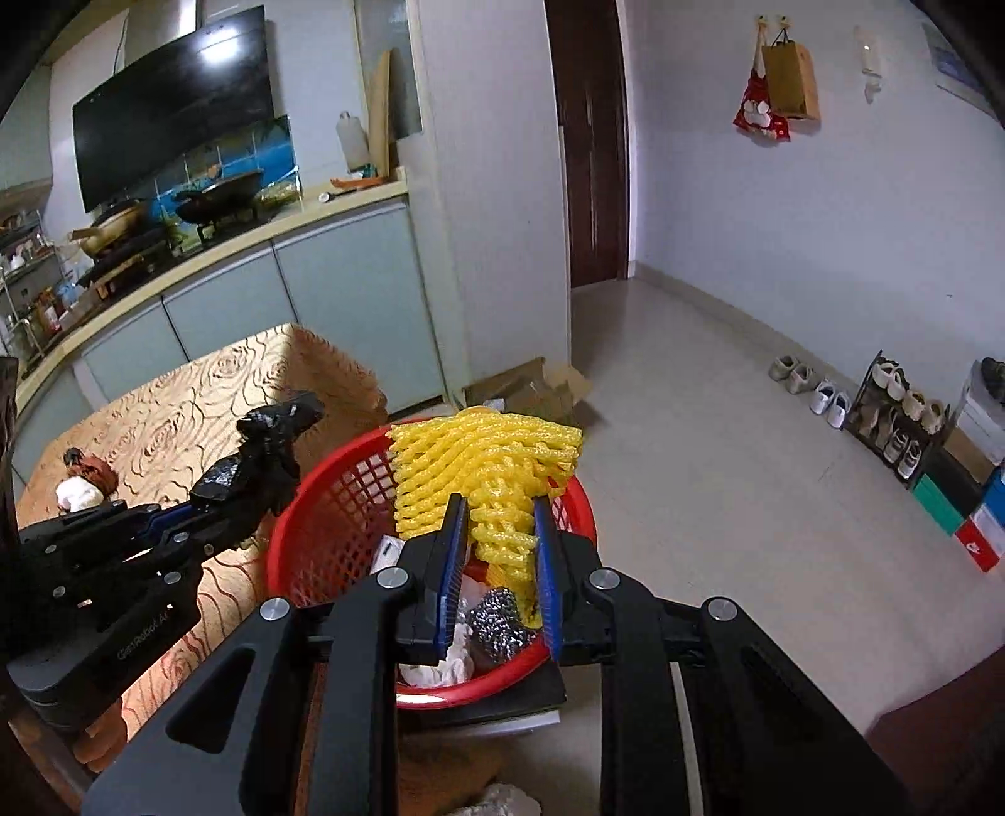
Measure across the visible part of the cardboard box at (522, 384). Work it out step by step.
Real span ≈ 27.0 cm
Endpoints: (485, 378), (584, 396)
Span in the image = √((584 - 485)² + (396 - 378)²) = 101 px
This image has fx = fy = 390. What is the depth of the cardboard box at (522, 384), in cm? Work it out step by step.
Depth = focal length · real span / span in the image = 390 · 27.0 / 101 = 104.3 cm
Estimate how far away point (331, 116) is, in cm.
103.8
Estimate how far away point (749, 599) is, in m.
0.72
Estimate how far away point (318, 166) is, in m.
1.14
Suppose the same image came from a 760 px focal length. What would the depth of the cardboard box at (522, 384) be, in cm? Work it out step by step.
Depth = focal length · real span / span in the image = 760 · 27.0 / 101 = 203.2 cm
